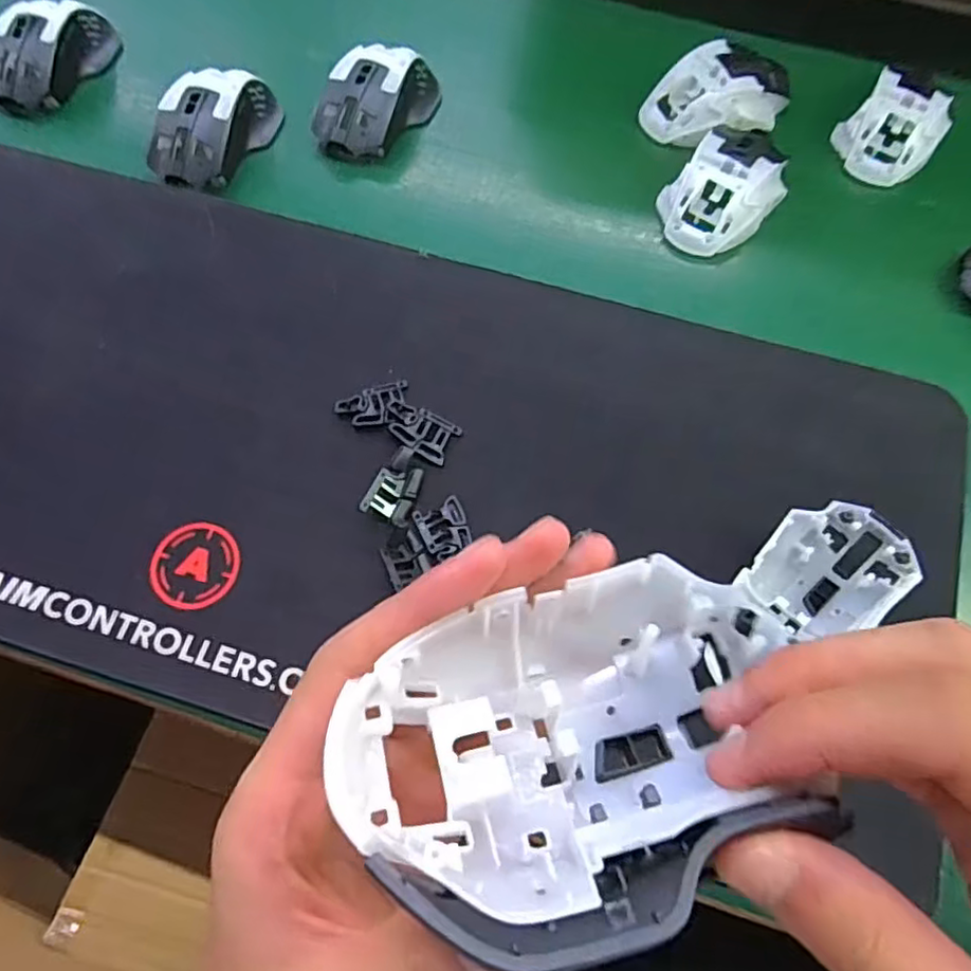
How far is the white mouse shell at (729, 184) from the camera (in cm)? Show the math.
Edge pixels: (768, 136), (675, 250)
Real size ~ 10.1 cm
Apparent size = sqrt((768 - 675)**2 + (250 - 136)**2) = 147 px
Focal length ~ 670 px
Distance = focal length * real size / apparent size = 670 * 10.1 / 147 = 46.0 cm
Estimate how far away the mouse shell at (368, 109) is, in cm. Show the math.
Edge pixels: (318, 102), (441, 102)
Real size ~ 8.9 cm
Apparent size = 441 - 318 = 123 px
Distance = focal length * real size / apparent size = 670 * 8.9 / 123 = 48.5 cm
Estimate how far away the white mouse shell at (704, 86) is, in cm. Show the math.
Edge pixels: (637, 115), (789, 84)
Real size ~ 11.5 cm
Apparent size = sqrt((789 - 637)**2 + (115 - 84)**2) = 155 px
Distance = focal length * real size / apparent size = 670 * 11.5 / 155 = 49.7 cm
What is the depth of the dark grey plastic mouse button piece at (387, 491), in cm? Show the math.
Edge pixels: (413, 452), (376, 517)
Real size ~ 4.2 cm
Apparent size = sqrt((413 - 376)**2 + (517 - 452)**2) = 75 px
Distance = focal length * real size / apparent size = 670 * 4.2 / 75 = 37.5 cm
